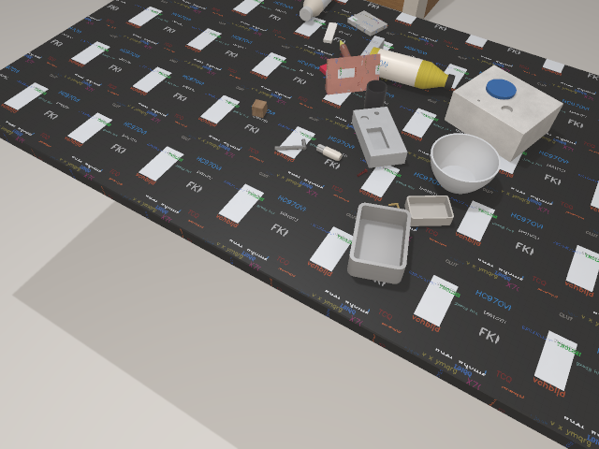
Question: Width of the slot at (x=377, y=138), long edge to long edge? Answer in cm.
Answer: 3

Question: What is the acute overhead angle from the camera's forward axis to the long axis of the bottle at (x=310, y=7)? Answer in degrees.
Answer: 25

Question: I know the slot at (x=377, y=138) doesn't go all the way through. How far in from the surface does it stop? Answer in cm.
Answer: 1

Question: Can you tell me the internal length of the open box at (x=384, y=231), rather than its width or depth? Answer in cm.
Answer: 10

